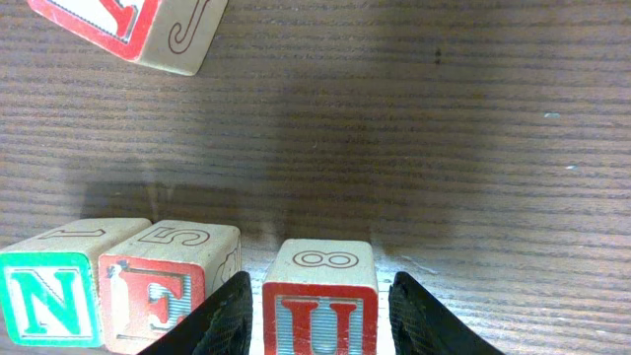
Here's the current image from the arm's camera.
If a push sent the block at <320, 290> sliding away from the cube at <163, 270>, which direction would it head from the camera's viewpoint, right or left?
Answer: right
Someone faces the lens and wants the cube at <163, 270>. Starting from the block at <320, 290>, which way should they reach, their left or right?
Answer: right
